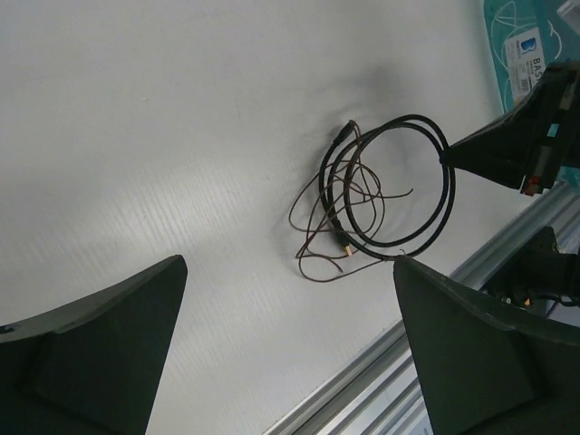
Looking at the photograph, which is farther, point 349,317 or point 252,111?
point 349,317

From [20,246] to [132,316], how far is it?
18.9 centimetres

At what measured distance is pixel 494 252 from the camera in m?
0.512

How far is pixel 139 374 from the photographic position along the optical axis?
10.7 centimetres

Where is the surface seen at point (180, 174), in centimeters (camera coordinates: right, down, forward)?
(-8.1, -4.2, 29.1)

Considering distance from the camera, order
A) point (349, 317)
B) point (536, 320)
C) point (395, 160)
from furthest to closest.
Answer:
point (395, 160) → point (349, 317) → point (536, 320)

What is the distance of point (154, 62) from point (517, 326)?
0.982 feet

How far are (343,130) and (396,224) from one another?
0.421 ft

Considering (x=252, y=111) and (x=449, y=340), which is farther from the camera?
(x=252, y=111)

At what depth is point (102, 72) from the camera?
0.867 feet

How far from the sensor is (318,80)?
1.177ft

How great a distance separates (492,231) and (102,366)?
21.87 inches

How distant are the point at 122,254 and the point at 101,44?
0.158 meters

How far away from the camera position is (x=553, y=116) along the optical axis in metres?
0.277

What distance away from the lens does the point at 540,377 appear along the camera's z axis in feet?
0.197

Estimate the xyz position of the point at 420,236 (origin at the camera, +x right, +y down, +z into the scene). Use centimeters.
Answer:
(17.2, 1.4, 43.0)

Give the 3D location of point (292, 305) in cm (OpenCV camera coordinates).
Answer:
(1.1, 7.7, 34.1)

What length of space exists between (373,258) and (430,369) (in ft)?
0.948

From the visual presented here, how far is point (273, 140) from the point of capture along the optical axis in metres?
0.332

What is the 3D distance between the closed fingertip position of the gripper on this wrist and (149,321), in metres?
0.055

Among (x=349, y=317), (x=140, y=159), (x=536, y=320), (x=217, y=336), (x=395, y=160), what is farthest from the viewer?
(x=395, y=160)

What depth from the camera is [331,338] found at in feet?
1.191

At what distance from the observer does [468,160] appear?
35.0cm

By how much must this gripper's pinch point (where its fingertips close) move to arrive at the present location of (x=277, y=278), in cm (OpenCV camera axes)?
(-0.1, 3.2, 18.4)

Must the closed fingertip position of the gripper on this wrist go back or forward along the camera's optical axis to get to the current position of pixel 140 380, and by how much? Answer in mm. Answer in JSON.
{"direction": "back", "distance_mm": 42}

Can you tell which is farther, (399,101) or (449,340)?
(399,101)

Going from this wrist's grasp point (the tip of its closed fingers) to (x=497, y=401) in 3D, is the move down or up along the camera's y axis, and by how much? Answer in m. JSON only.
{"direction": "down", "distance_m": 0.020}
